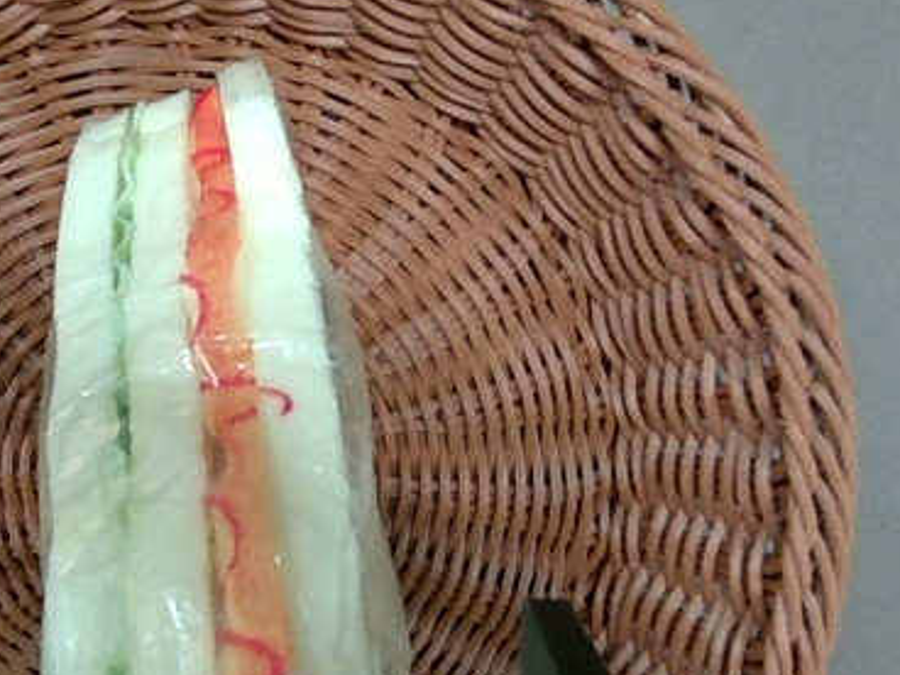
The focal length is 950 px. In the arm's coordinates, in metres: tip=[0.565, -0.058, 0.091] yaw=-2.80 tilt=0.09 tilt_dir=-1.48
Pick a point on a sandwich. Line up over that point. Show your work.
Sandwich: at (218, 495)
Spot straight below the gripper: (249, 614)
Error right in the image ~ -0.003 m
Error up in the image ~ 0.027 m
Image right, in the arm's axes = (cos(yaw), sin(yaw)) = (cos(-2.80), sin(-2.80)) = (-0.942, -0.335)
Image up, in the arm's axes = (-sin(yaw), cos(yaw)) = (0.335, -0.942)
Move = error right * image right + error up * image up = -0.003 * (-0.942, -0.335) + 0.027 * (0.335, -0.942) = (0.012, -0.024) m
New position = tip + move = (0.565, -0.058) + (0.012, -0.024) = (0.577, -0.082) m
Distance to move = sqrt(0.012**2 + (-0.024)**2) = 0.027 m
Lined up already (within 0.02 m)? 0.027 >= 0.02, so no
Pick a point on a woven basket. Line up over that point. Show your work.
Woven basket: at (607, 201)
Spot straight below the gripper: (249, 614)
Error right in the image ~ 0.080 m
Error up in the image ~ 0.072 m
Image right, in the arm's axes = (cos(yaw), sin(yaw)) = (cos(-2.80), sin(-2.80)) = (-0.942, -0.335)
Image up, in the arm's axes = (-sin(yaw), cos(yaw)) = (0.335, -0.942)
Move = error right * image right + error up * image up = 0.080 * (-0.942, -0.335) + 0.072 * (0.335, -0.942) = (-0.051, -0.095) m
New position = tip + move = (0.565, -0.058) + (-0.051, -0.095) = (0.514, -0.153) m
Distance to move = sqrt((-0.051)**2 + (-0.095)**2) = 0.108 m
Lined up already (within 0.02 m)? 0.108 >= 0.02, so no
